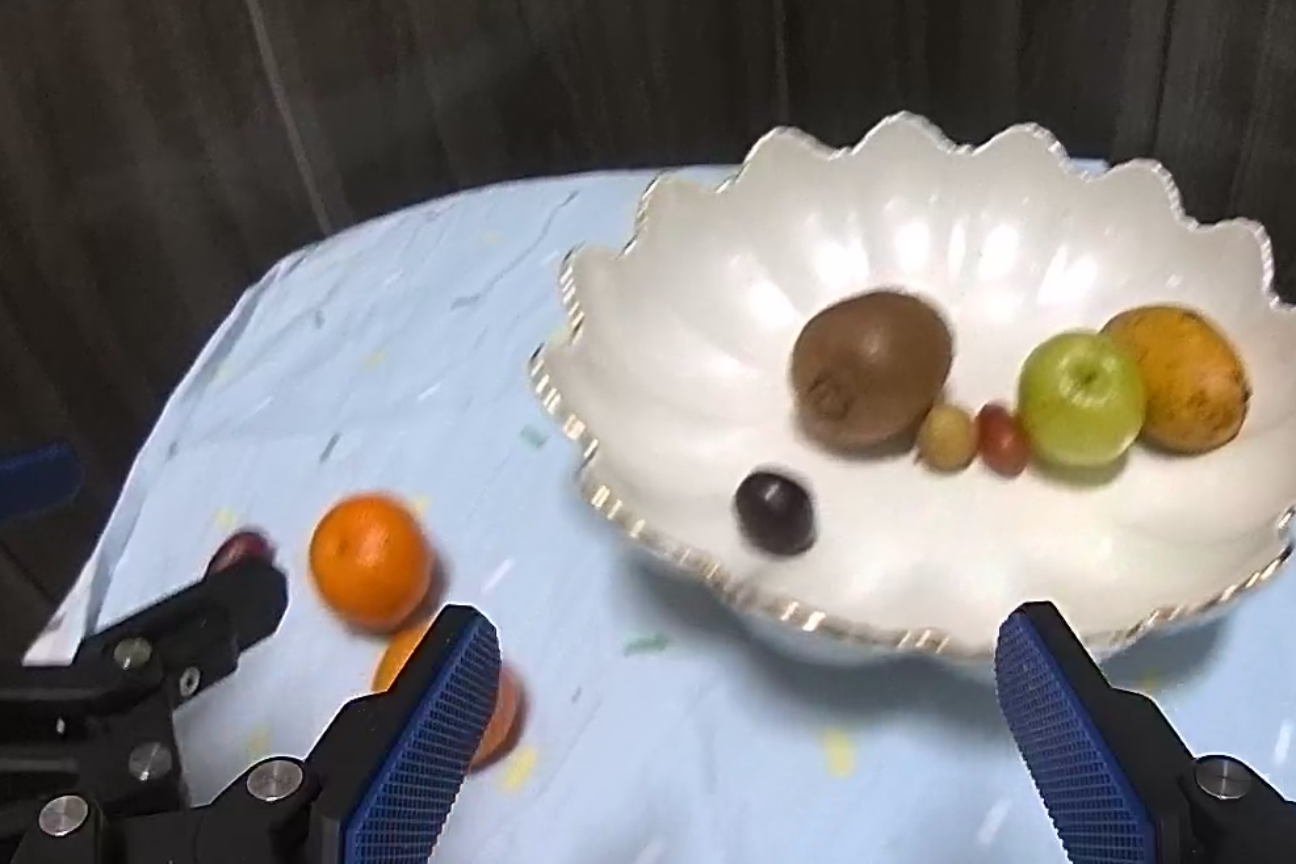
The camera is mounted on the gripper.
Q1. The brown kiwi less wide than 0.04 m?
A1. No

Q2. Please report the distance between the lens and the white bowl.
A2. 0.338 m

